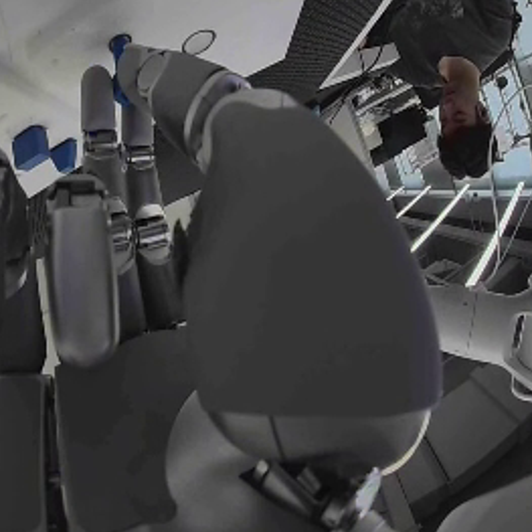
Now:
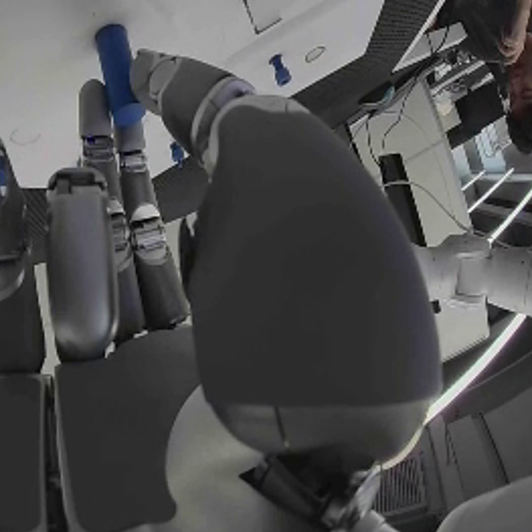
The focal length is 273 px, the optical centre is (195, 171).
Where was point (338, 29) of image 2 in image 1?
[238, 5]
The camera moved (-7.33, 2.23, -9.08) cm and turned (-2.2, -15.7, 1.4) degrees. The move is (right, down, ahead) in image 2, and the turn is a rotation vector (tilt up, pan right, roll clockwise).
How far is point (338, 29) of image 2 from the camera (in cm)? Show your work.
Same point in image 1: (238, 5)
Lens distortion: too large to triangulate
Depth by eye ≈ 22.7 cm
